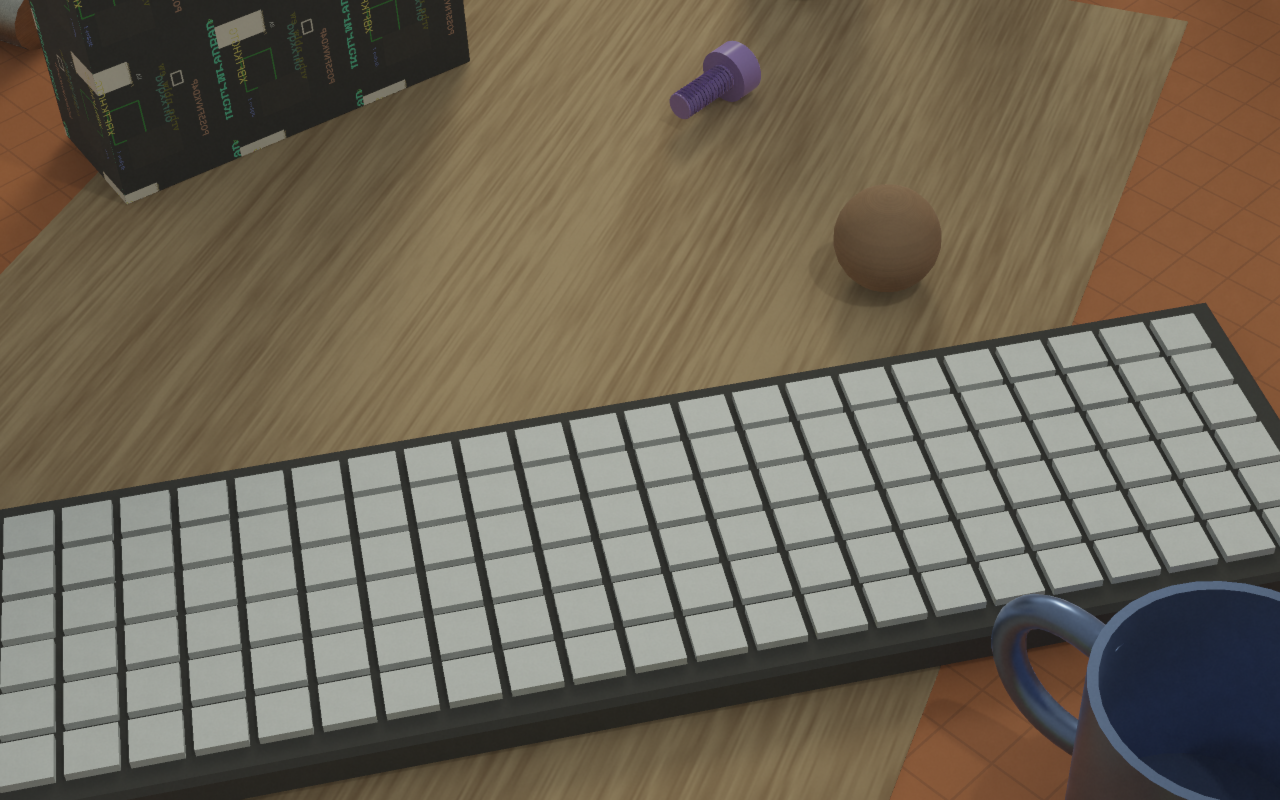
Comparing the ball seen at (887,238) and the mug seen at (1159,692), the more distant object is the ball.
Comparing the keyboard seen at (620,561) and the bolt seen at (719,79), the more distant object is the bolt.
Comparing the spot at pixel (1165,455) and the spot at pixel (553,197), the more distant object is the spot at pixel (553,197).
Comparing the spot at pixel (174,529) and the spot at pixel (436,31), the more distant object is the spot at pixel (436,31).
